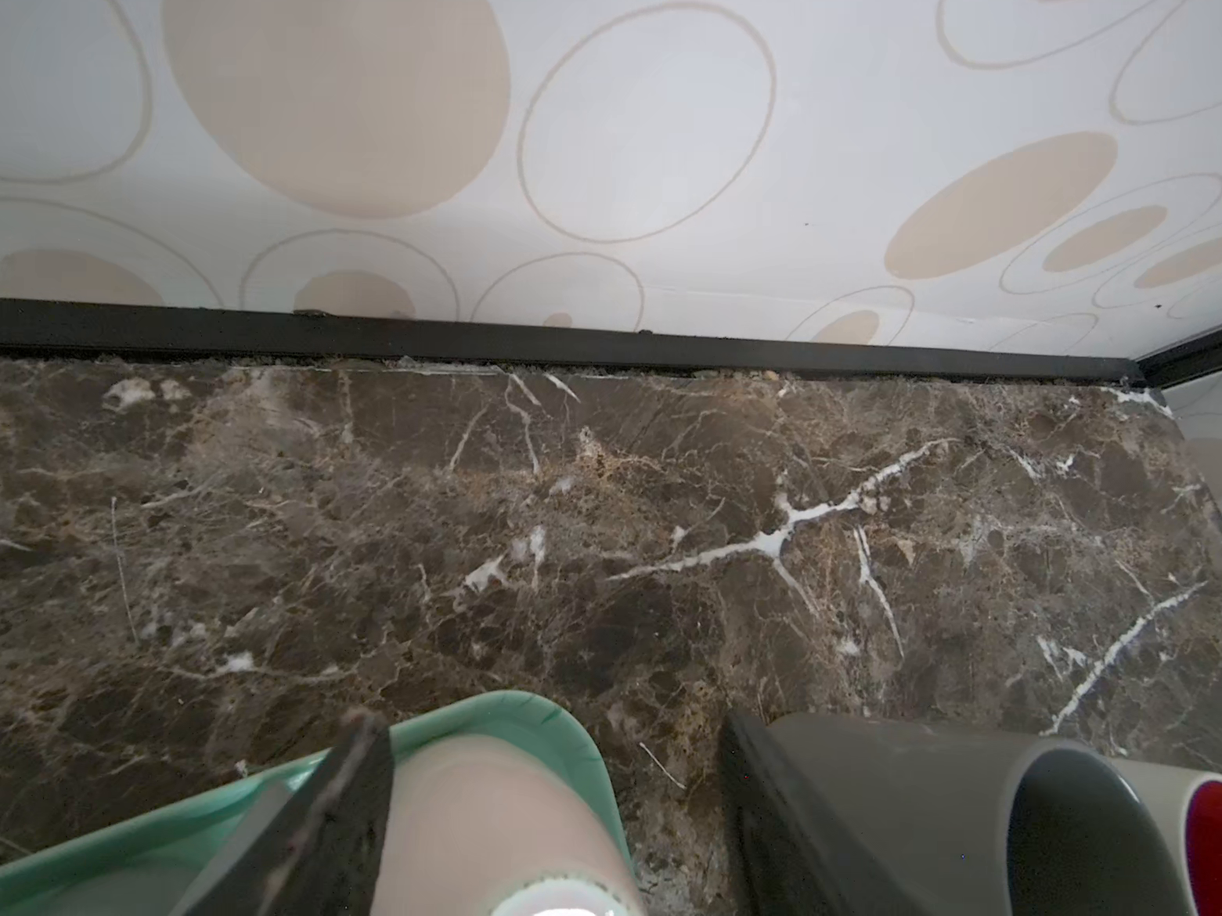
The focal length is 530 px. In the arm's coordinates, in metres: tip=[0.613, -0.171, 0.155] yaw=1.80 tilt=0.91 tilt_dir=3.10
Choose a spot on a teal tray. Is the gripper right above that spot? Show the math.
Teal tray: pixel (178, 832)
Going straight down, the gripper lands at: (449, 717)
Offset right in the picture ≈ -0.082 m
Offset up in the picture ≈ -0.030 m
Picture right, in the arm's axes = (cos(yaw), sin(yaw)) = (cos(1.80), sin(1.80)) = (-0.227, 0.974)
Picture up, in the arm's axes = (-sin(yaw), cos(yaw)) = (-0.974, -0.227)
Move = offset right × picture right + offset up × picture up = -0.082 × (-0.227, 0.974) + (-0.030) × (-0.974, -0.227) = (0.048, -0.073) m
Target = tip + move = (0.613, -0.171) + (0.048, -0.073) = (0.661, -0.244) m
Length of the move = √(0.048² + (-0.073)²) = 0.087 m
Lined up (within 0.02 m)? 0.087 ≥ 0.02, so no
